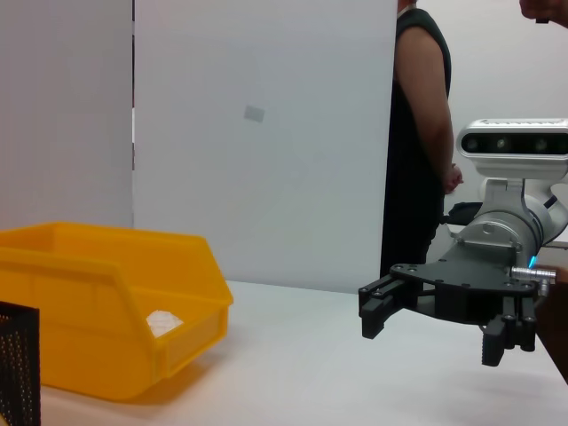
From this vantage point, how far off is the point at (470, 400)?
Around 47.6 cm.

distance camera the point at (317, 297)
It's 77.0 cm away.

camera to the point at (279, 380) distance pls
49.8 cm.

